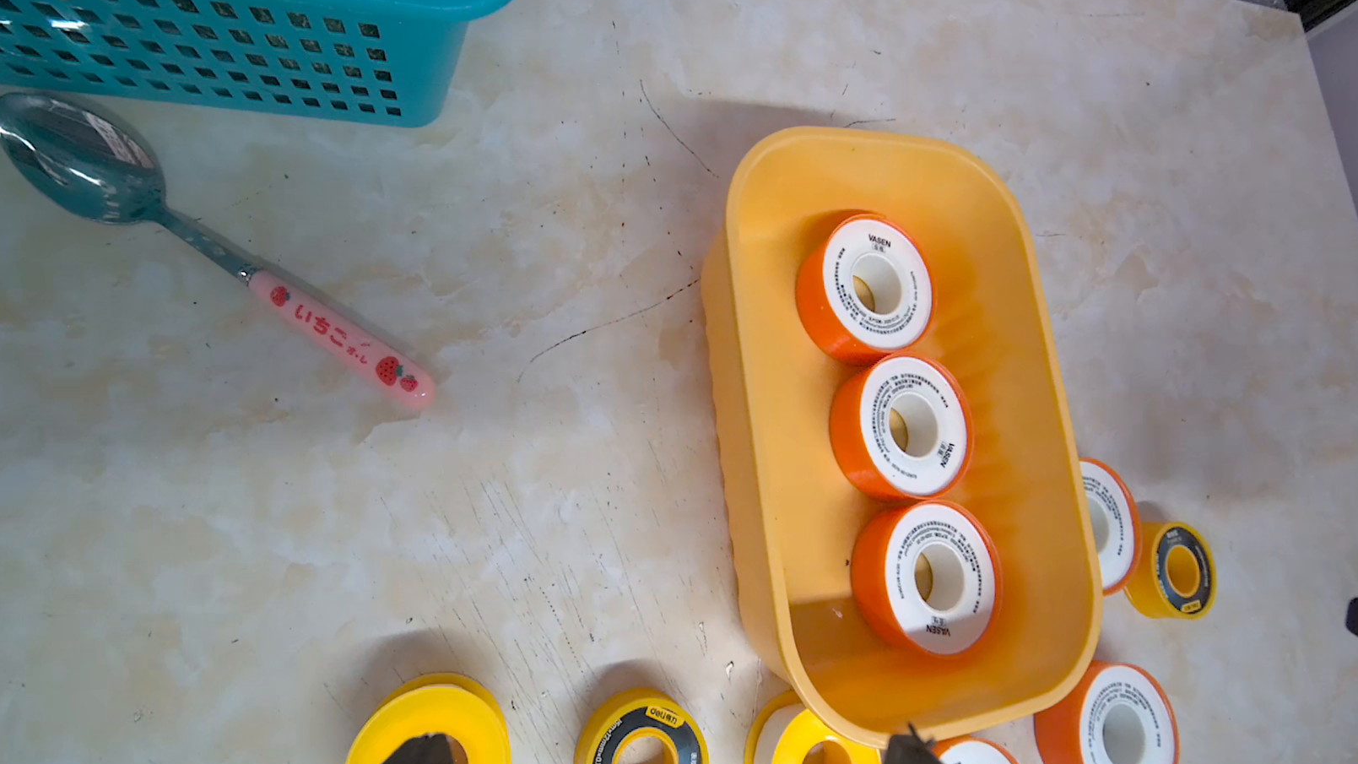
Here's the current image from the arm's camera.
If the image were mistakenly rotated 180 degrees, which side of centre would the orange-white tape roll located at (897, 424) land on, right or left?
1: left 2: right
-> 1
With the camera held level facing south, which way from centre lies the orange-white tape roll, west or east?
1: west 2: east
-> 1
